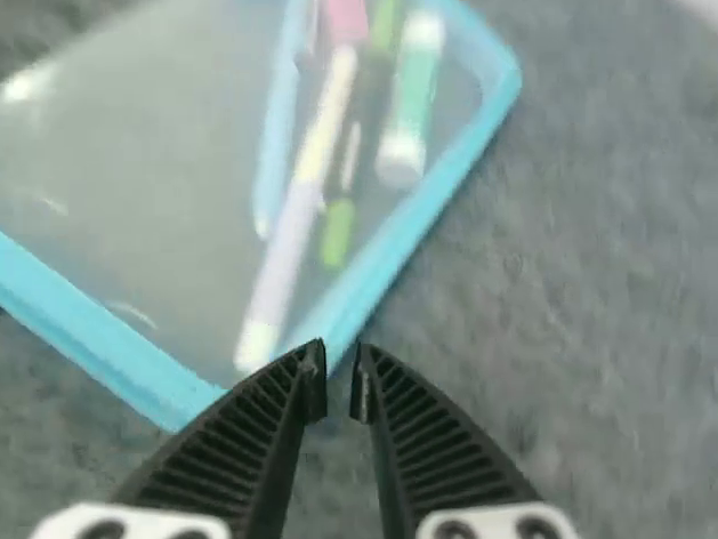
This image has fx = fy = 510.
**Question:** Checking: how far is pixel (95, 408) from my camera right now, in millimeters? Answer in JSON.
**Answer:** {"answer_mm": 152}

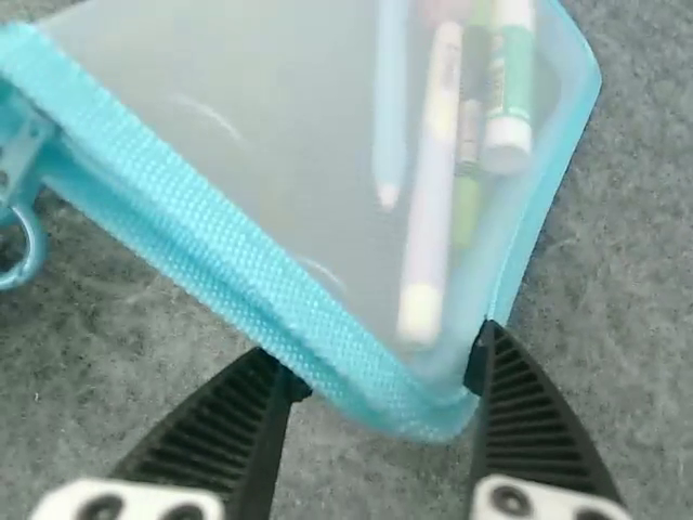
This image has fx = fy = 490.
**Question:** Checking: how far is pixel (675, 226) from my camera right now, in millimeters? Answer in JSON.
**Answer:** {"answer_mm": 228}

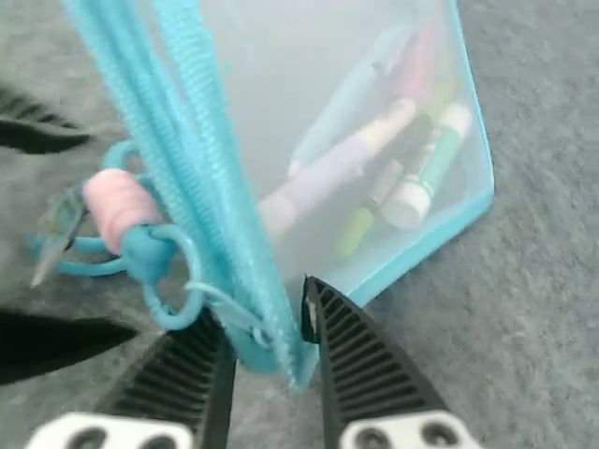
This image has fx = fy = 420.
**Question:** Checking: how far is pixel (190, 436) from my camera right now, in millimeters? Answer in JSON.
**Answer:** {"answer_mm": 75}

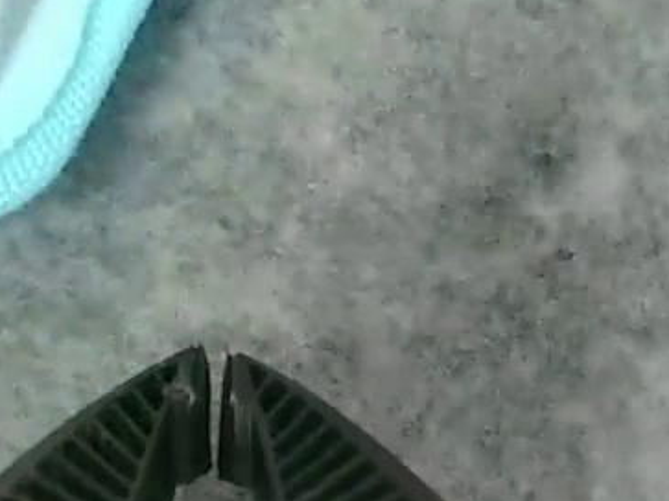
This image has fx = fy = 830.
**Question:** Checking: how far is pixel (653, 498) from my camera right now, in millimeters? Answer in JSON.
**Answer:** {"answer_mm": 160}

